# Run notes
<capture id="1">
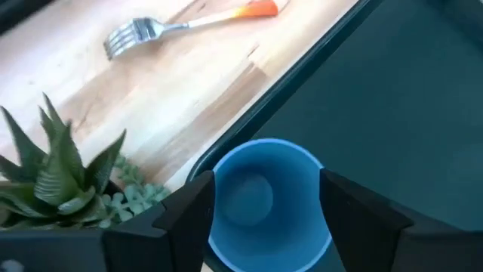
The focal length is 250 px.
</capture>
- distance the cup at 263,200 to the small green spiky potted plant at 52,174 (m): 0.175
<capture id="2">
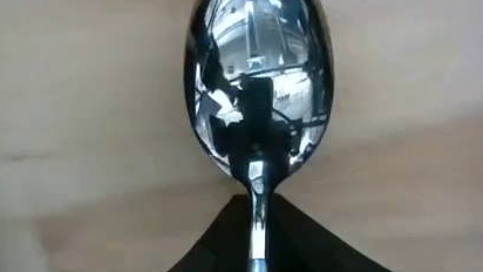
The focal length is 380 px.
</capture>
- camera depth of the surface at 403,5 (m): 0.102
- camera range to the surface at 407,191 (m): 0.119
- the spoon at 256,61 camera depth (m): 0.085
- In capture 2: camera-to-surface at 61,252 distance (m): 0.121
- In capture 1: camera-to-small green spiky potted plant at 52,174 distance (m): 0.131
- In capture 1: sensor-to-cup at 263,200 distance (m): 0.247
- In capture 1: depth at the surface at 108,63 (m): 0.256
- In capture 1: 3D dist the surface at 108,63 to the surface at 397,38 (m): 0.345
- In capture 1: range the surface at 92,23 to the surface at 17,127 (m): 0.162
